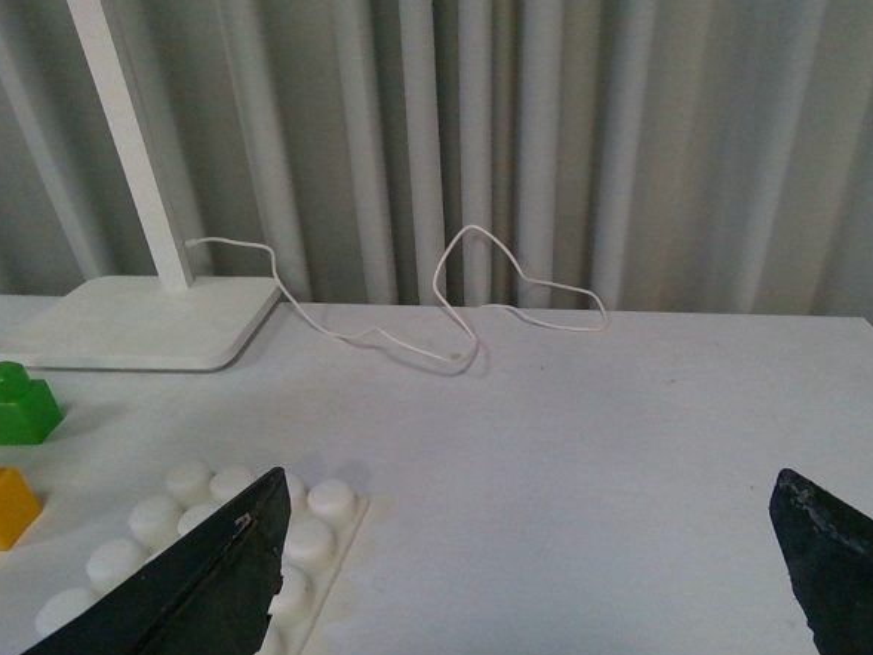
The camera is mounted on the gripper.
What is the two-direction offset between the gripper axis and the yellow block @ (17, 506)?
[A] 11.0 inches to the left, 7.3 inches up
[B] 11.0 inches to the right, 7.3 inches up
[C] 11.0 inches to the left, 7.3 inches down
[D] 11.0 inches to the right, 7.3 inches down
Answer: C
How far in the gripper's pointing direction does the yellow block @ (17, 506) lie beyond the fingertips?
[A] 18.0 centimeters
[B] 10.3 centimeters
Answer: A
